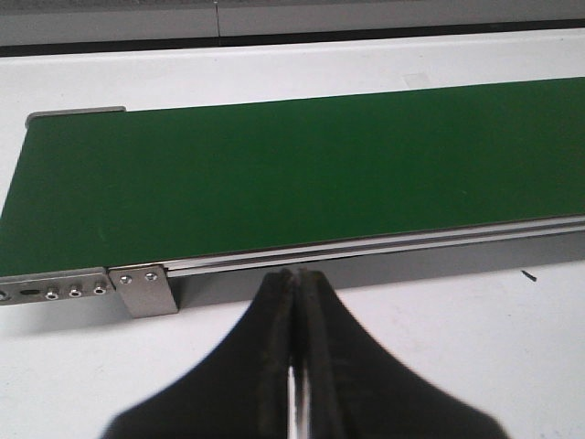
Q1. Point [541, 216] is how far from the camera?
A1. About 0.33 metres from the camera.

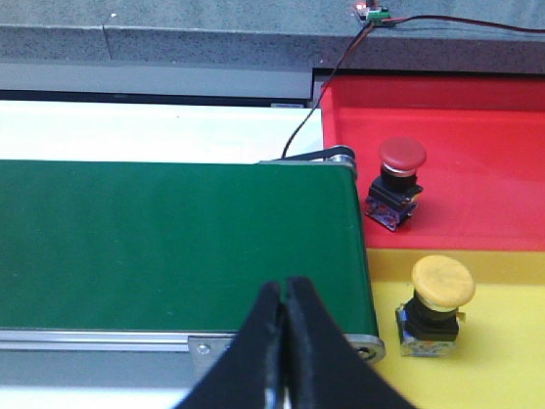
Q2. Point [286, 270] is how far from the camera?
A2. About 0.31 metres from the camera.

